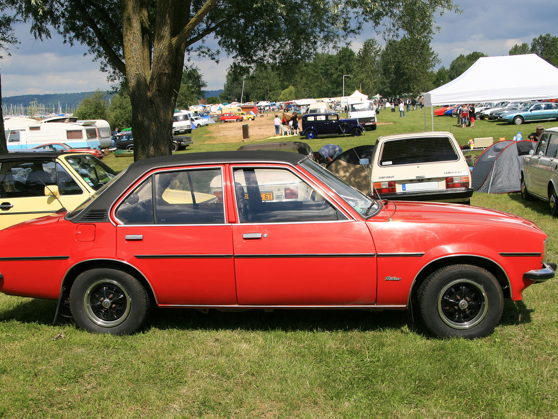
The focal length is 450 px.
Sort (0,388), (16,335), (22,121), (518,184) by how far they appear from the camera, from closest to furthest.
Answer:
1. (0,388)
2. (16,335)
3. (518,184)
4. (22,121)

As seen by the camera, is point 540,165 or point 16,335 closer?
point 16,335

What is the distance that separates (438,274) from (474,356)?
2.23 feet

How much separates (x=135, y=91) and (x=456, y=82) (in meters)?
11.8

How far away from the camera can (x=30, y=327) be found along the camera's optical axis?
14.6 feet

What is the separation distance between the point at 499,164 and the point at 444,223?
897 centimetres

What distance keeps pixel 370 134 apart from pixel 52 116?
104ft

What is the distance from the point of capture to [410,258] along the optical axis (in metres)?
3.66

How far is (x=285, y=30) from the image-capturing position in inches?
517

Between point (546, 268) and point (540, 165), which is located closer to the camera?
point (546, 268)

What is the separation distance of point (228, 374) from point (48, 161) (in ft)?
15.3

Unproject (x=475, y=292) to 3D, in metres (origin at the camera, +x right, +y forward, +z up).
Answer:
(1.64, 3.74, -0.69)

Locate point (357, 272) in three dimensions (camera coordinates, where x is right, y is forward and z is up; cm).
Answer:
(65, 370, -52)

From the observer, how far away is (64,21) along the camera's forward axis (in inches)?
507

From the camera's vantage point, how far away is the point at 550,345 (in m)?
3.71

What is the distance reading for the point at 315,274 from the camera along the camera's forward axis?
3.75 metres

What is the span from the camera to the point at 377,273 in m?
3.69

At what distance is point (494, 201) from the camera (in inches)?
404

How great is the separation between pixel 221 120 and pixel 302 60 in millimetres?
55480

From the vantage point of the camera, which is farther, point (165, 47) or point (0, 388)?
point (165, 47)

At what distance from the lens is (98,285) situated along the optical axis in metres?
4.05

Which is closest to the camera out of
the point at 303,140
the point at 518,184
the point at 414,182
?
the point at 414,182

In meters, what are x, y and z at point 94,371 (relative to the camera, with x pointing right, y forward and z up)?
(-1.47, 3.57, -1.29)
